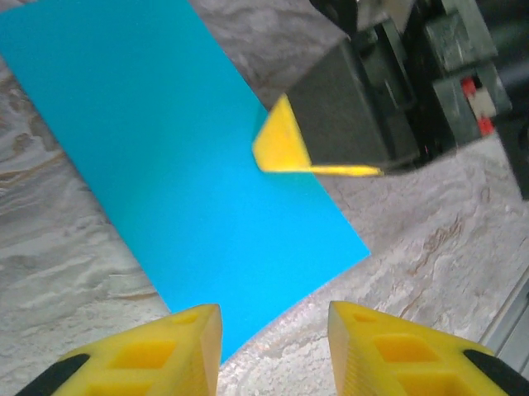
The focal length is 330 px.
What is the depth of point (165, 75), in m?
0.178
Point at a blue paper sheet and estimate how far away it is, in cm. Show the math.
Pixel: (142, 98)
Endpoints: (97, 198), (249, 88)
Size in the image = sqrt((249 - 97)^2 + (198 - 88)^2) = 188 px
Physical size ≈ 10.2 cm
Distance from the camera = focal length * physical size / size in the image = 330 * 10.2 / 188 = 17.9 cm
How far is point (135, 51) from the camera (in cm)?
17.5
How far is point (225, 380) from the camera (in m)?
0.168
